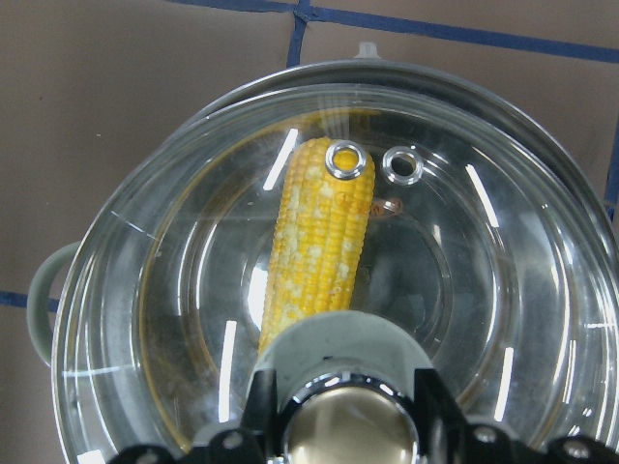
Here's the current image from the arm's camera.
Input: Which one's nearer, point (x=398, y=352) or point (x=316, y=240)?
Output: point (x=398, y=352)
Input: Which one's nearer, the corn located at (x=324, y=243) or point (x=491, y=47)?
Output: the corn located at (x=324, y=243)
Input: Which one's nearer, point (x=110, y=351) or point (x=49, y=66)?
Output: point (x=110, y=351)
